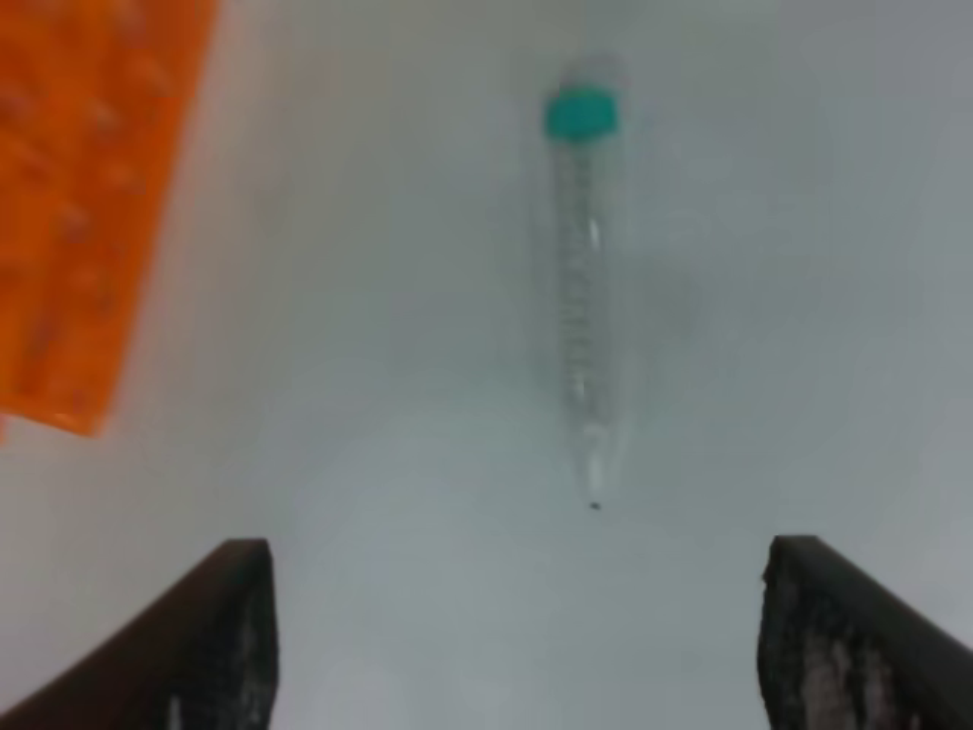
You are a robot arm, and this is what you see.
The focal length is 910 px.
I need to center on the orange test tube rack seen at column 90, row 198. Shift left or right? Left
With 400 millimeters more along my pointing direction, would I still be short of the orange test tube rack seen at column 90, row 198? No
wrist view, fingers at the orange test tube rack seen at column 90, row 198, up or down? Up
